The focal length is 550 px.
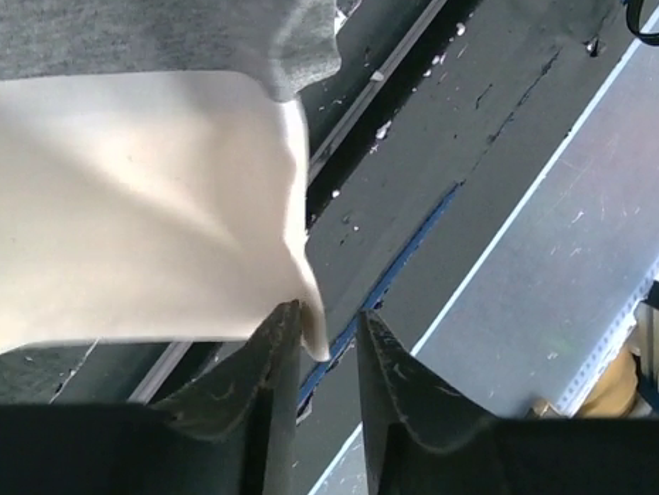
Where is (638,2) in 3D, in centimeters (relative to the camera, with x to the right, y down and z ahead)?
(14.9, -11.8, 26.0)

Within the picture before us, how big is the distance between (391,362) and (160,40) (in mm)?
93

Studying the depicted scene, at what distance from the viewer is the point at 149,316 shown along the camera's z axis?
0.523ft

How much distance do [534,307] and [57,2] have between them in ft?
1.150

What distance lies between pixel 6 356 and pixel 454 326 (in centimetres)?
22.9

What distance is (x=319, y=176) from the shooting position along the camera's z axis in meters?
0.207

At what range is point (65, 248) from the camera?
0.137m

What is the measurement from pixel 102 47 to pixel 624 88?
1.000ft

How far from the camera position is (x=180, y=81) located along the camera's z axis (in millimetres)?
138

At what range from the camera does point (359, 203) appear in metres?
0.213

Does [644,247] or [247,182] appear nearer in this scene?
[247,182]

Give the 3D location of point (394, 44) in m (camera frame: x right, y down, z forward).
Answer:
(0.025, -0.077, 0.210)

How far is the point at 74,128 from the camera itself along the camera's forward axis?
0.127m

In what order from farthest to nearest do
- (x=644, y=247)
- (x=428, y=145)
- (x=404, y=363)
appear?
(x=644, y=247) > (x=428, y=145) > (x=404, y=363)

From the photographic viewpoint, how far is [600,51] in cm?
27.0

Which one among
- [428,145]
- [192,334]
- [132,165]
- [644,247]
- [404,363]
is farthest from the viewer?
[644,247]

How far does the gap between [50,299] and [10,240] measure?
20 mm

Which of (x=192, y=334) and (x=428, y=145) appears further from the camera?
(x=428, y=145)

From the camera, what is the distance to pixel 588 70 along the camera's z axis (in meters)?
0.280

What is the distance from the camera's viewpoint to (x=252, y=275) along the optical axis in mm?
163

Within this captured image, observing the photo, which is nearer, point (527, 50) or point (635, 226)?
point (527, 50)

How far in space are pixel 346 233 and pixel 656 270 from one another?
1.672 ft

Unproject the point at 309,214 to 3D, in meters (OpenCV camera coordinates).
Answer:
(-0.007, -0.012, 0.203)
